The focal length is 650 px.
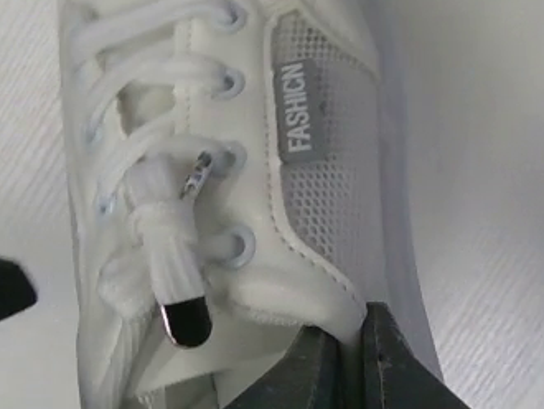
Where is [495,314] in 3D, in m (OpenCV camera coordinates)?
(0.098, 0.048, 0.273)

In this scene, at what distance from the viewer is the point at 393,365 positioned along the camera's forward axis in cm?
9.9

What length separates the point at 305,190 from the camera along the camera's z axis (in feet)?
0.453

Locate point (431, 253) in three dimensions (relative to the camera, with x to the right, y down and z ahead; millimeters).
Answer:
(70, 21, 278)

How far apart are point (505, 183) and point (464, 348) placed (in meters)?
0.075

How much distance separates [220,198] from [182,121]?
0.068 ft

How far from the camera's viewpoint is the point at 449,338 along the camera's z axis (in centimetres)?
27.7

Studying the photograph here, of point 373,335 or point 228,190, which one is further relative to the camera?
point 228,190

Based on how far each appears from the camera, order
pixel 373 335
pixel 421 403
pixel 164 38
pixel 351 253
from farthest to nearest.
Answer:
pixel 164 38 > pixel 351 253 > pixel 373 335 > pixel 421 403

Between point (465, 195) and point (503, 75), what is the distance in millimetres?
55

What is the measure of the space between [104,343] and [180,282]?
0.027 meters

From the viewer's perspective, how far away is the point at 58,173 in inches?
12.29

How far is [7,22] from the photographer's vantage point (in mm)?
316

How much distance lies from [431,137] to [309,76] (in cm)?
14.3

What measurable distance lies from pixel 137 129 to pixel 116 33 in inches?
1.10

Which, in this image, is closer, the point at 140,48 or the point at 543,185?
the point at 140,48

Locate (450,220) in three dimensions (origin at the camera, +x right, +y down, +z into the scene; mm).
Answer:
(78, 7, 276)

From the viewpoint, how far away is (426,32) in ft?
0.912

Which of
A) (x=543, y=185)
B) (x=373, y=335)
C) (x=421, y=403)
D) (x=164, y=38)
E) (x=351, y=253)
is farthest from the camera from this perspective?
(x=543, y=185)

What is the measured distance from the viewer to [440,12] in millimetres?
277

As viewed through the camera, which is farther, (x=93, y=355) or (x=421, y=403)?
(x=93, y=355)

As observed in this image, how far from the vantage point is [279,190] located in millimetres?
137

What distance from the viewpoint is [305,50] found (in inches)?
6.01
